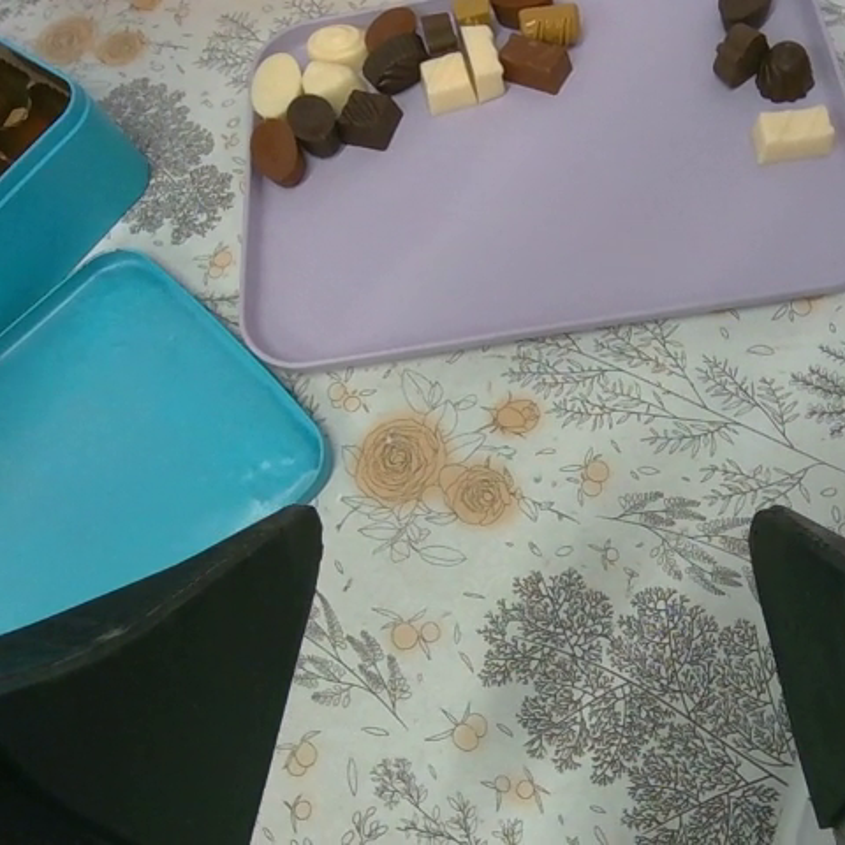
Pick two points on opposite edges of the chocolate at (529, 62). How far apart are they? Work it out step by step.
Real size ≈ 3.7 cm
Edge pixels: (501, 54), (568, 74)
Size in the image = √((568 - 501)² + (74 - 54)²) = 70 px
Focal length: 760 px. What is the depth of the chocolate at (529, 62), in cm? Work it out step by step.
Depth = focal length × real size / size in the image = 760 × 3.7 / 70 = 40.2 cm
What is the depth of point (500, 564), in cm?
32.2
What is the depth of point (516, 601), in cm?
31.5
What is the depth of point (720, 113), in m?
0.39
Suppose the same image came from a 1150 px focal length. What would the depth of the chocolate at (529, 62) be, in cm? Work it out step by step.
Depth = focal length × real size / size in the image = 1150 × 3.7 / 70 = 60.8 cm
